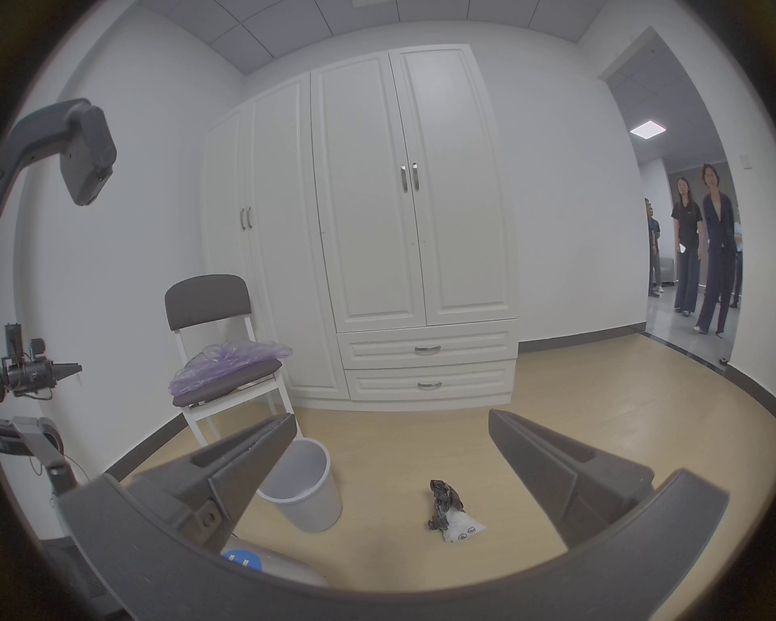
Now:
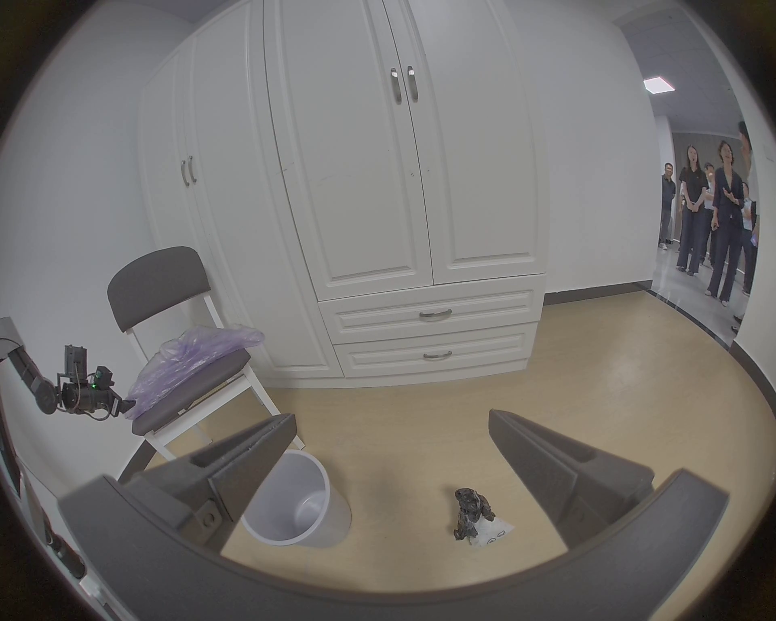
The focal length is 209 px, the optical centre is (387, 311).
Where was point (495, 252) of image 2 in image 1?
[474, 301]
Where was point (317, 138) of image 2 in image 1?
[347, 213]
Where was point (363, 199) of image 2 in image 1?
[377, 259]
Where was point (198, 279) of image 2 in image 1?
[242, 303]
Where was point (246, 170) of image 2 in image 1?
[293, 228]
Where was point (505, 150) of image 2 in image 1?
[482, 224]
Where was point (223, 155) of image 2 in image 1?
[276, 212]
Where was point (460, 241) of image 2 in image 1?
[447, 292]
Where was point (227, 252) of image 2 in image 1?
[269, 286]
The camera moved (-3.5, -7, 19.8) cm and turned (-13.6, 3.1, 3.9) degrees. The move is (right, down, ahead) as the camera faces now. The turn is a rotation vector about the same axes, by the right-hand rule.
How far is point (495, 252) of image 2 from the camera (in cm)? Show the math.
Same point in image 1: (474, 301)
Lens distortion: too large to triangulate
Depth ≈ 59.5 cm
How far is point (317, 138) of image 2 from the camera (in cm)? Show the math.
Same point in image 1: (347, 213)
Lens distortion: too large to triangulate
Depth ≈ 47.3 cm
